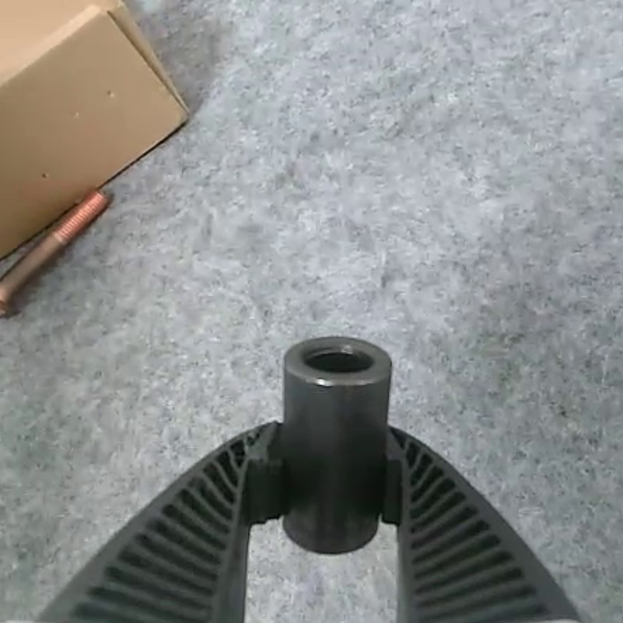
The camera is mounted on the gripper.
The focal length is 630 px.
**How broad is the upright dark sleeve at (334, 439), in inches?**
0.8in

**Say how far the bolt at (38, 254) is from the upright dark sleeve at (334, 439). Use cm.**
23.0cm

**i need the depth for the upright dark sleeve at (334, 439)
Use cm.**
11.5cm

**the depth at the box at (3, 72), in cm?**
24.4cm

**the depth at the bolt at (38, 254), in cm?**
28.7cm

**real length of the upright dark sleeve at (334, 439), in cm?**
4.3cm

